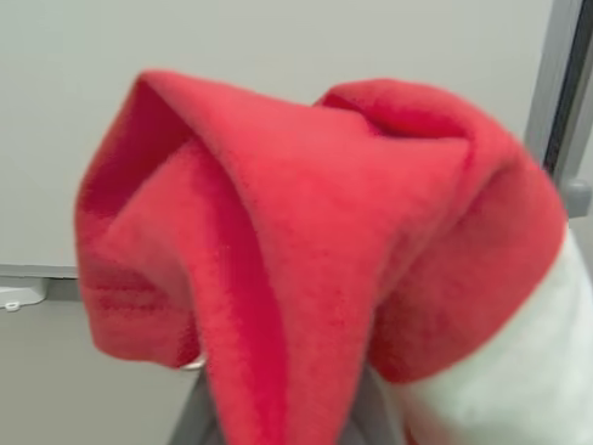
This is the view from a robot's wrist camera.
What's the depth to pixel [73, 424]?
Its depth is about 71.1 centimetres.
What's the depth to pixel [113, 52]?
Its depth is about 69.0 centimetres.
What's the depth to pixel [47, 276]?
Its depth is about 87.2 centimetres.
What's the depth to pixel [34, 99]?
Its depth is about 72.6 centimetres.
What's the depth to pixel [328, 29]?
Its depth is about 66.0 centimetres.
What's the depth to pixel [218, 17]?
Its depth is about 66.1 centimetres.
